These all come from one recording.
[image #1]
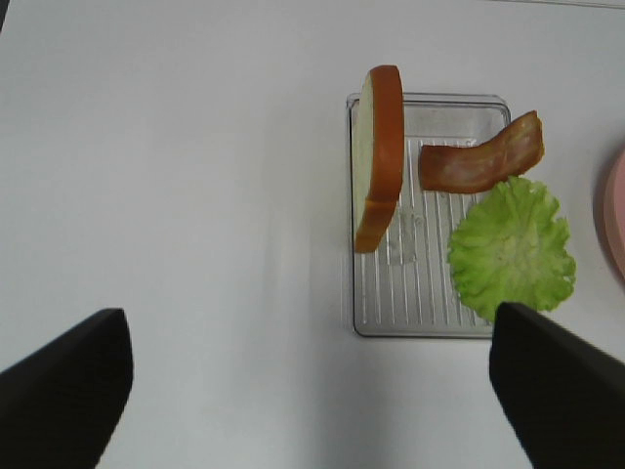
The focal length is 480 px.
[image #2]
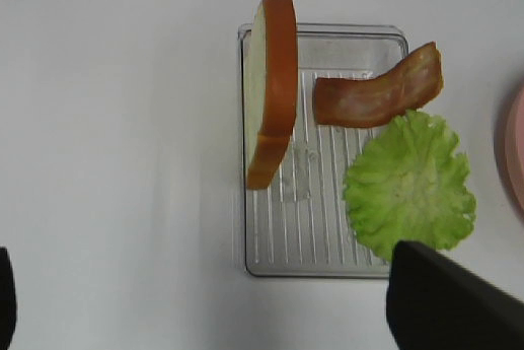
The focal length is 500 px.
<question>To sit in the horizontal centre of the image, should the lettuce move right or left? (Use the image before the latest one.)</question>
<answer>left</answer>
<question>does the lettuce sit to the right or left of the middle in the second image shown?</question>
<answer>right</answer>
